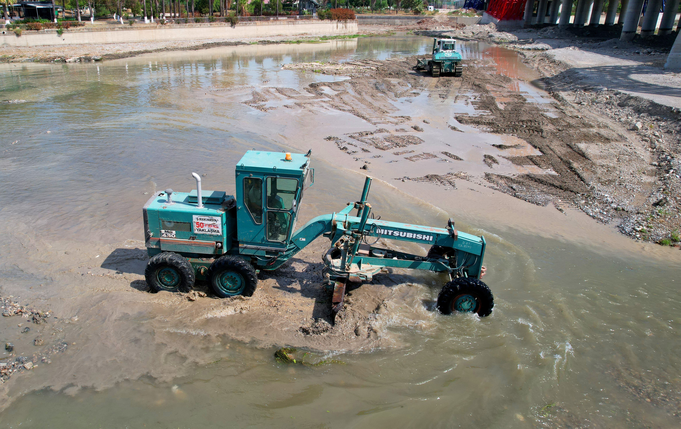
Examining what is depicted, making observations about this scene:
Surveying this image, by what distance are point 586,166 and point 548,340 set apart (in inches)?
361

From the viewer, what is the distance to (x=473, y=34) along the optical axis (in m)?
67.3

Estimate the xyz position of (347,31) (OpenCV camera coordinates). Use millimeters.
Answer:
(1176, -30685, 72750)

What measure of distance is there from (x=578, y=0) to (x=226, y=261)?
69.8m

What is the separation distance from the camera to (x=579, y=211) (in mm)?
11172

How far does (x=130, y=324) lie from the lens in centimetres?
657

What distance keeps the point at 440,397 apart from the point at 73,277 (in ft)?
21.5

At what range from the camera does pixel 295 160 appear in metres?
6.84

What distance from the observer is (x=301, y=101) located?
22172 mm

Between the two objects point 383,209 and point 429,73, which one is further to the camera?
point 429,73

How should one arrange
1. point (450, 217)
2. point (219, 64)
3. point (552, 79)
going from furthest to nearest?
point (219, 64), point (552, 79), point (450, 217)

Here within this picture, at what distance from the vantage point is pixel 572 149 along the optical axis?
50.4 ft

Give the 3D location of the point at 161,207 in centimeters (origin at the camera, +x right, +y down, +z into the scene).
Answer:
(-289, -12, 701)

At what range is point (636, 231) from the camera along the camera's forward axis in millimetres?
10094

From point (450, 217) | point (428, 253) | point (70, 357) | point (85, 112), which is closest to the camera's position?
point (70, 357)

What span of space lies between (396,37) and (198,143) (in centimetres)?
6274

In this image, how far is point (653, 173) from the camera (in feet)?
42.9

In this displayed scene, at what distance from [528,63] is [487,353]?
38.9 metres

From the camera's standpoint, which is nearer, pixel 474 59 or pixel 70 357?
pixel 70 357

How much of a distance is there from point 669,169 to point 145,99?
73.4 feet

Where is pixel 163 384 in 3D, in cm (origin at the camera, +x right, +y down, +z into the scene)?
(-228, 219, 560)

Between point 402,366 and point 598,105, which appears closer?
point 402,366

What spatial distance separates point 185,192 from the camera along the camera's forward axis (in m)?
8.61
